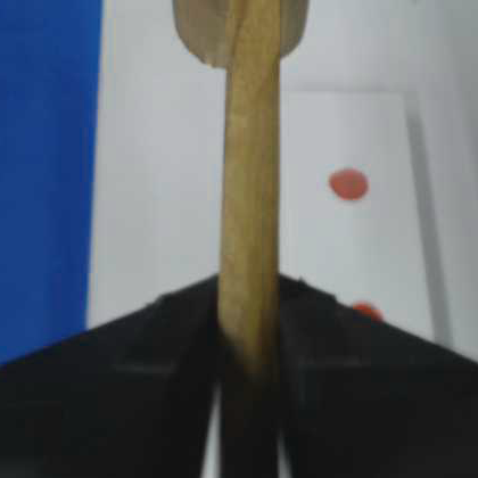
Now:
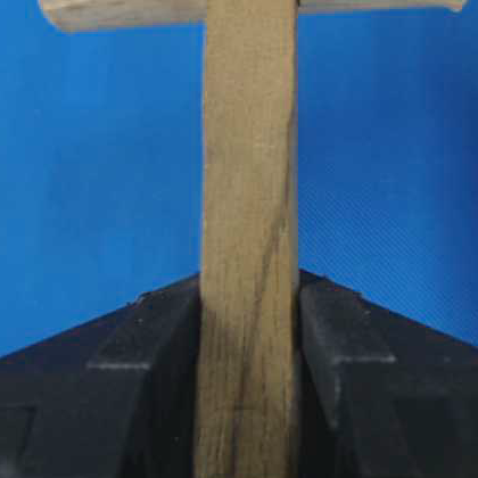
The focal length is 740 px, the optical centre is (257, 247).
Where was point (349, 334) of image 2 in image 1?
on the gripper
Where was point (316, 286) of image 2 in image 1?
on the gripper
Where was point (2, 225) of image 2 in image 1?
out of view
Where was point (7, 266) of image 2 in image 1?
out of view
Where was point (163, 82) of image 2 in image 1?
out of view
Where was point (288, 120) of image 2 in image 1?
moved
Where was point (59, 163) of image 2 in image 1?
out of view
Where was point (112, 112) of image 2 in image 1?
out of view
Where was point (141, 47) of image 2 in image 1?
out of view
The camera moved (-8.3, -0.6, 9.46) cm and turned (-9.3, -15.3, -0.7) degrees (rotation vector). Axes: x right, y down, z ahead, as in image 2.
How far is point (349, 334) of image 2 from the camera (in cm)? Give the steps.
Match in image 1: it moves with the camera, so can't triangulate
Depth ≈ 10.3 cm
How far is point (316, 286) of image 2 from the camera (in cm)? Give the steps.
Match in image 1: it moves with the camera, so can't triangulate
Depth ≈ 13.2 cm
